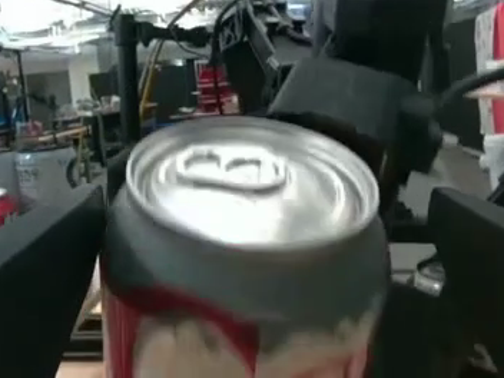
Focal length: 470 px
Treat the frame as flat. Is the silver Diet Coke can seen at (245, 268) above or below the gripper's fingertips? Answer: below
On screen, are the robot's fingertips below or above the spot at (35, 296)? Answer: above
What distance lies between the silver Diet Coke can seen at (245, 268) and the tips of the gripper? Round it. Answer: 0.03 meters
